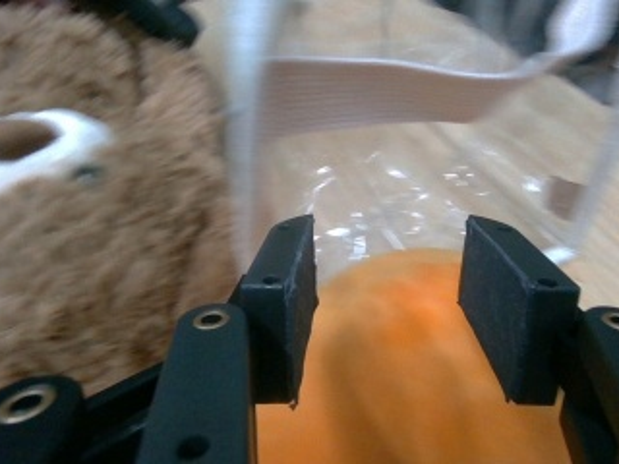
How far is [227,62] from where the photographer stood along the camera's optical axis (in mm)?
422

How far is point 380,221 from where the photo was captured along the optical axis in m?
0.29

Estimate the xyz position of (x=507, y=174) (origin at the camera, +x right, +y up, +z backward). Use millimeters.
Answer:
(154, 44, -313)

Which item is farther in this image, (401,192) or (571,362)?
(401,192)

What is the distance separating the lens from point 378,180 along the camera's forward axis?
12.30 inches

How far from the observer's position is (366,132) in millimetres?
349

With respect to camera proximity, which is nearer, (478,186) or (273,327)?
(273,327)

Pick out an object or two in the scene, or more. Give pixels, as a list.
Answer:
- orange toy (403,368)

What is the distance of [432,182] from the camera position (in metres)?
0.31

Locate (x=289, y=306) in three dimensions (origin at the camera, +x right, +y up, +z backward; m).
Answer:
(-0.003, -0.013, -0.075)

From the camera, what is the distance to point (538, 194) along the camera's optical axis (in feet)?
0.98

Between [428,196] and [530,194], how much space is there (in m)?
0.08

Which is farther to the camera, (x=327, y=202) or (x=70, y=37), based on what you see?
(x=327, y=202)

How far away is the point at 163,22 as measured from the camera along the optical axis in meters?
0.26

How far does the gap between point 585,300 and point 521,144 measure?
149 millimetres

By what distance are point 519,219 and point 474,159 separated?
66mm

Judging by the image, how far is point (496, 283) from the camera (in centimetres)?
8.3
